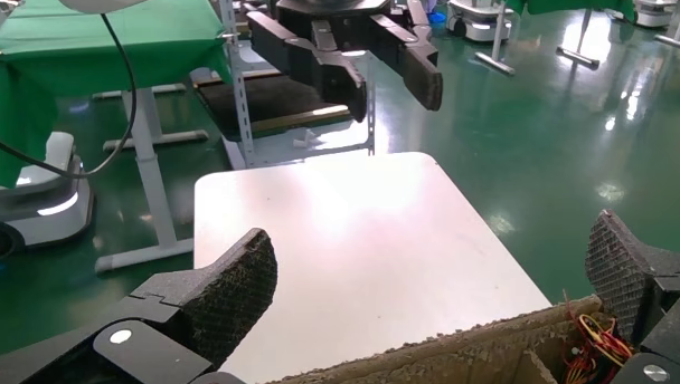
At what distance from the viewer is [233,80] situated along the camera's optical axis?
1480mm

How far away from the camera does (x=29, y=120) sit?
4.546 ft

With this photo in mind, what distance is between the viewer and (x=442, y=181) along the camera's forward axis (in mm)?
1151

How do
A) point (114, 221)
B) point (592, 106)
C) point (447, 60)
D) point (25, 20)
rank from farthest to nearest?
point (447, 60) → point (592, 106) → point (114, 221) → point (25, 20)

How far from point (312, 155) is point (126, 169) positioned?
3.371 ft

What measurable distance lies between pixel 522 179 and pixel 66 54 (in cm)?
189.6

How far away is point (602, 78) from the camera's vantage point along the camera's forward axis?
134.54 inches

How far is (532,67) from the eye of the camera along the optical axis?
12.033 feet

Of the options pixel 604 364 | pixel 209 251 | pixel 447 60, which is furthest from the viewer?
pixel 447 60

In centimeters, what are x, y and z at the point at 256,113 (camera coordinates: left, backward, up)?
(29.9, -183.3, 28.9)

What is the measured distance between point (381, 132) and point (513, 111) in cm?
88.1

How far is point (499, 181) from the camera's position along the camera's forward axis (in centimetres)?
231.4

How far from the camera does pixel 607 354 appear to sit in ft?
1.272

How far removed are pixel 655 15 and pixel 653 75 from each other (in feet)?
5.729

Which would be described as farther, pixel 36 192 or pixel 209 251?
pixel 36 192

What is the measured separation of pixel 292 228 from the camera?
1.015 meters

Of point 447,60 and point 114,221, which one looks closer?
point 114,221

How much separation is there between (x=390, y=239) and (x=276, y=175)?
34.8 cm

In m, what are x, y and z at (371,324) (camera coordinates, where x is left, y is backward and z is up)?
(-0.054, -0.799, -0.217)

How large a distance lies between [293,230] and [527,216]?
4.597 ft

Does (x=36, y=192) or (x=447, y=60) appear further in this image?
(x=447, y=60)

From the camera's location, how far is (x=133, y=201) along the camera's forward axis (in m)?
2.100

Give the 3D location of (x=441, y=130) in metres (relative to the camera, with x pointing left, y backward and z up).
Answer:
(-0.597, -2.819, 0.364)
